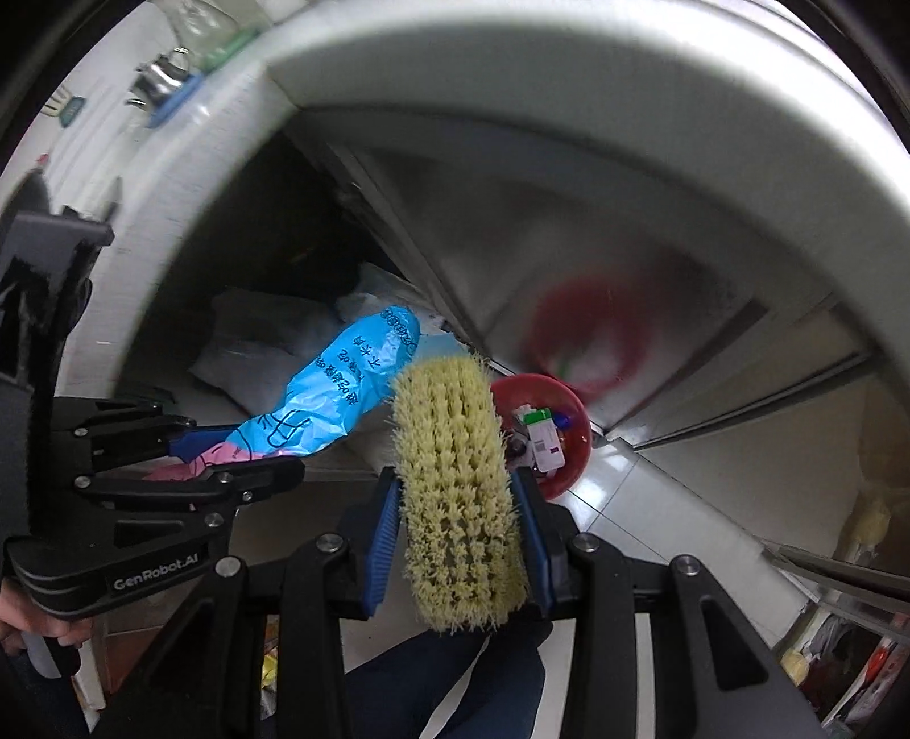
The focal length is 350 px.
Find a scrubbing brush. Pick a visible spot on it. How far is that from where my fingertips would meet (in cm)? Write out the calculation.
Where the fingertips would meet: pixel (462, 482), depth ≈ 12.9 cm
Scrubbing brush: pixel (462, 557), depth ≈ 9.2 cm
Ahead = object depth - fingertip depth = 9.2 - 12.9 = -3.7 cm
Right of the fingertips ≈ 0.0 cm
Down from the fingertips ≈ 1.3 cm
Total distance = √(ahead² + right² + down²) = √((-3.7)² + 0.0² + 1.3²) = 3.9 cm
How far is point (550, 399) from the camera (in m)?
0.582
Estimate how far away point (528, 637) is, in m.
0.572
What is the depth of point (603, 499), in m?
0.678
